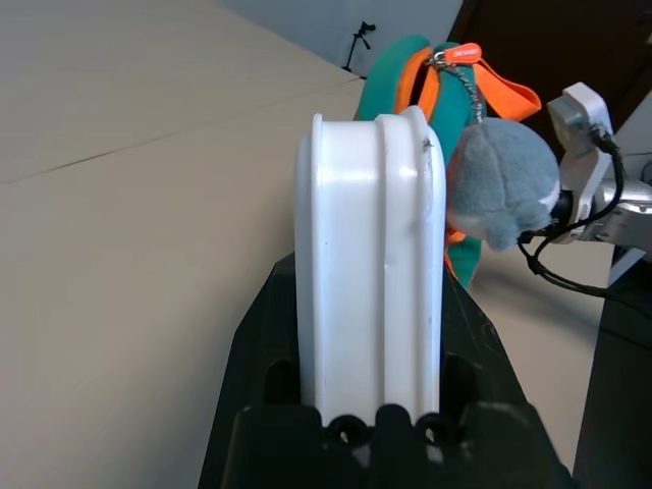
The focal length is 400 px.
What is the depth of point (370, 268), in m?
0.076
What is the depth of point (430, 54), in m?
0.252
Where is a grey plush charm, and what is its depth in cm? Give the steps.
Position in the image: (503, 172)
Endpoints: (483, 238), (524, 126)
Size in pixels = sqrt((524 - 483)**2 + (238 - 126)**2) = 119 px
Real size ~ 8.1 cm
Distance = focal length * real size / size in pixels = 400 * 8.1 / 119 = 27.2 cm
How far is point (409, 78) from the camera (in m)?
0.246
